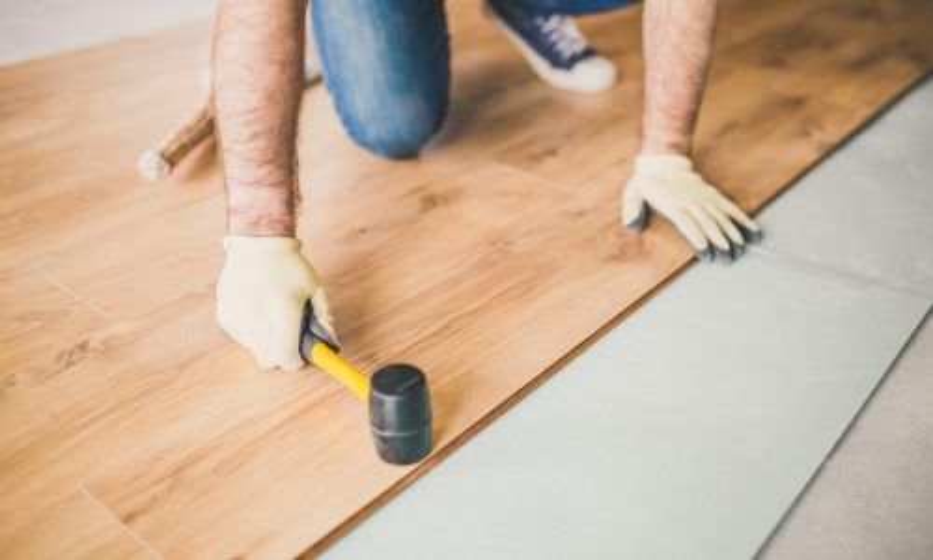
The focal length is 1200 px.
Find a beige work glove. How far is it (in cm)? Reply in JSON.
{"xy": [687, 206], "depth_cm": 158.3}
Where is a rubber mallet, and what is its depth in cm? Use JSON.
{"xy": [379, 394], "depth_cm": 116.2}
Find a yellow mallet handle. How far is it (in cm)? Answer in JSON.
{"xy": [340, 370], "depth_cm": 126.1}
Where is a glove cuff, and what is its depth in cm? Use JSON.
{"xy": [262, 243], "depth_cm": 136.9}
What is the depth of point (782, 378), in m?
1.338
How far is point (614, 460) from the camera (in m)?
1.238
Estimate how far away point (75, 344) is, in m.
1.413
